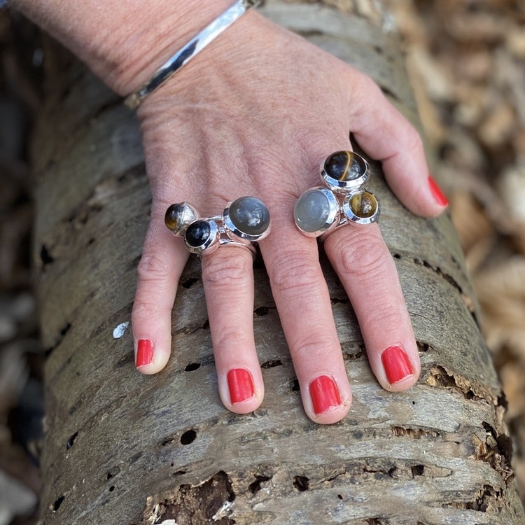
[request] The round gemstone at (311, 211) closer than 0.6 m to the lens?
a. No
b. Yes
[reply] b. Yes
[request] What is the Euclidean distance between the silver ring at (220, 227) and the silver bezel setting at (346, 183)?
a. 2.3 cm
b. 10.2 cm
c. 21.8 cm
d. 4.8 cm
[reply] d. 4.8 cm
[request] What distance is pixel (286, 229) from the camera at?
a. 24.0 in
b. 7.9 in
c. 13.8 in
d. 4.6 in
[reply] c. 13.8 in
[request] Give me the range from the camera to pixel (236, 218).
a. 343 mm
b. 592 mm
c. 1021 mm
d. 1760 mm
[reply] a. 343 mm
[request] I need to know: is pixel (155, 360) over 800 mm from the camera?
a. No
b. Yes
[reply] a. No
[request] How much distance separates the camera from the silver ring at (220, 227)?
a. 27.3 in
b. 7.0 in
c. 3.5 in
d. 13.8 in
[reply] d. 13.8 in
